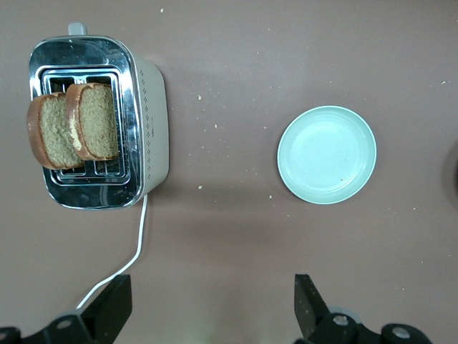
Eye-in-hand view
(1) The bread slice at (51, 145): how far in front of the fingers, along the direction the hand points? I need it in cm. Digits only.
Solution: 21
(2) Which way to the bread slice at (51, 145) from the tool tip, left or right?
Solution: left
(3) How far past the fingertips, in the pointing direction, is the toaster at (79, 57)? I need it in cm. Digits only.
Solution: 23
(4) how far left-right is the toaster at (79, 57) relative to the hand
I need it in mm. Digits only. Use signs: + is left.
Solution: +197
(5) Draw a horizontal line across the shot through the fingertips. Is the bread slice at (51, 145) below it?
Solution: no
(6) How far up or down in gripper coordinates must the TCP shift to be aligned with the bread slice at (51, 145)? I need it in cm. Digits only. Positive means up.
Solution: +8
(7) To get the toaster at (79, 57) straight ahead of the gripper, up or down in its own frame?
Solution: up
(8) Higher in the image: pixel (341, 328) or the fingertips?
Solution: the fingertips
